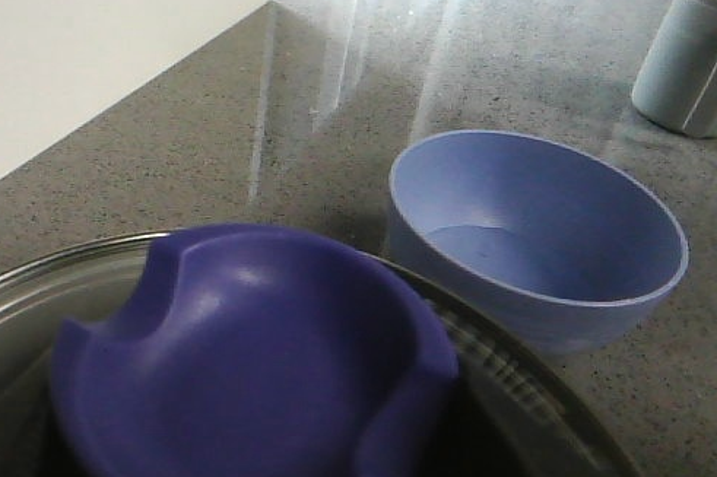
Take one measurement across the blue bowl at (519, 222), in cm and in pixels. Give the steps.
Actual size ≈ 14.4 cm
Edges: (404, 152), (654, 305)
Size in the image = √((654 - 404)² + (305 - 152)²) = 293 px
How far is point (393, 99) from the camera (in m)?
0.60
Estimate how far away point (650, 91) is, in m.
0.60
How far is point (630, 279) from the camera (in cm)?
40.1
